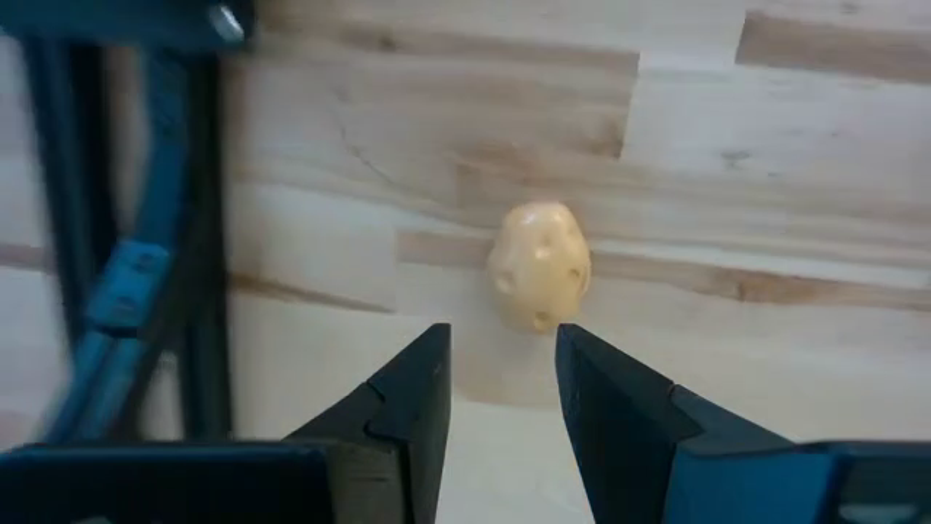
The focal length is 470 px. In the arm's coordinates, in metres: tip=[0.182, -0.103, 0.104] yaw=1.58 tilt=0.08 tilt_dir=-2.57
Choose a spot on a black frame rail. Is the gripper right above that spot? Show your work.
Black frame rail: pixel (90, 160)
Where the gripper would land: (503, 251)
Offset right in the image: about -0.184 m
Offset up in the image: about 0.037 m
Image right, in the arm's axes = (cos(yaw), sin(yaw)) = (cos(1.58), sin(1.58)) = (-0.009, 1.000)
Image up, in the arm's axes = (-sin(yaw), cos(yaw)) = (-1.000, -0.009)
Move = offset right * image right + offset up * image up = -0.184 * (-0.009, 1.000) + 0.037 * (-1.000, -0.009) = (-0.035, -0.184) m
New position = tip + move = (0.182, -0.103) + (-0.035, -0.184) = (0.147, -0.287) m
Distance to move = sqrt((-0.035)^2 + (-0.184)^2) = 0.187 m
Lined up (within 0.02 m)? 0.187 >= 0.02, so no
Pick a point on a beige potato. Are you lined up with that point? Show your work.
Beige potato: pixel (538, 265)
Where the gripper would land: (503, 251)
Offset right in the image: about 0.014 m
Offset up in the image: about -0.005 m
Image right, in the arm's axes = (cos(yaw), sin(yaw)) = (cos(1.58), sin(1.58)) = (-0.009, 1.000)
Image up, in the arm's axes = (-sin(yaw), cos(yaw)) = (-1.000, -0.009)
Move = offset right * image right + offset up * image up = 0.014 * (-0.009, 1.000) + (-0.005) * (-1.000, -0.009) = (0.005, 0.014) m
New position = tip + move = (0.182, -0.103) + (0.005, 0.014) = (0.187, -0.089) m
Distance to move = sqrt(0.005^2 + 0.014^2) = 0.015 m
Lined up (within 0.02 m)? 0.015 < 0.02, so yes
